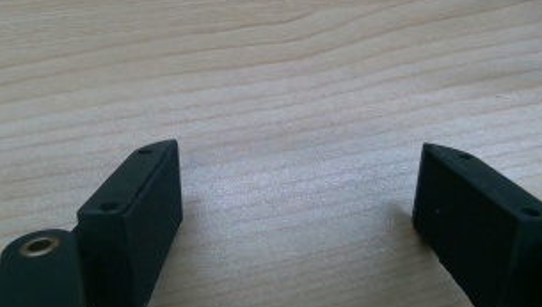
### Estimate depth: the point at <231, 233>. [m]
0.10 metres

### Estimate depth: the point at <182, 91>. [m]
0.13 metres

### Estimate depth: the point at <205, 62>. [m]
0.13 metres

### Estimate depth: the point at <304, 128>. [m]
0.12 metres

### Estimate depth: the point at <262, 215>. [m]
0.11 metres

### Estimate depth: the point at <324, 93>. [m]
0.13 metres

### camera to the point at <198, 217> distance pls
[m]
0.11 metres

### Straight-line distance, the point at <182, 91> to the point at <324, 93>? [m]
0.05 metres

